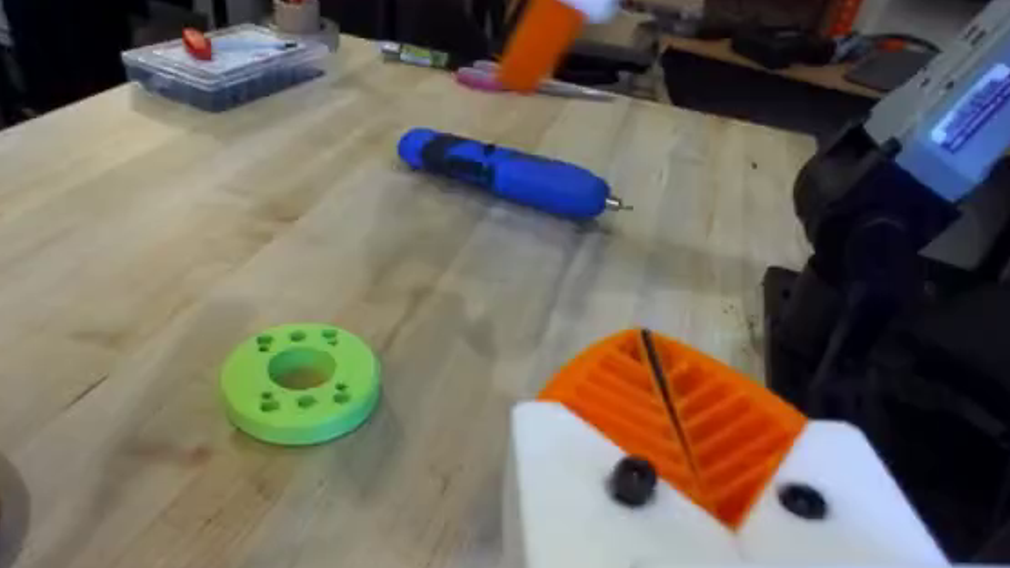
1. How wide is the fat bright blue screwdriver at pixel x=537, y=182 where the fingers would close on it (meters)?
about 0.042 m
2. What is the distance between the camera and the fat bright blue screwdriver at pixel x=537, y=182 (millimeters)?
about 588 mm
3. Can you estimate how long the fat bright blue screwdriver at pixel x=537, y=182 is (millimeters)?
about 217 mm
